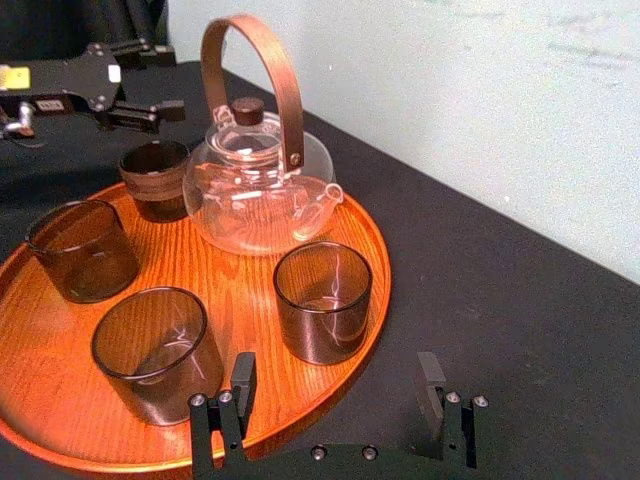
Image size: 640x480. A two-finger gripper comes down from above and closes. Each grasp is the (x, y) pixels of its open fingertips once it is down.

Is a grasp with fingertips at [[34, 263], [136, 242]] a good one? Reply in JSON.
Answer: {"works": true}

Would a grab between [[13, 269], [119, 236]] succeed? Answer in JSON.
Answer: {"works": false, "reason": "finger_hits_object"}

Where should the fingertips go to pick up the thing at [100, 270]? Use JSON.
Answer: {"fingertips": [[27, 276], [139, 231]]}

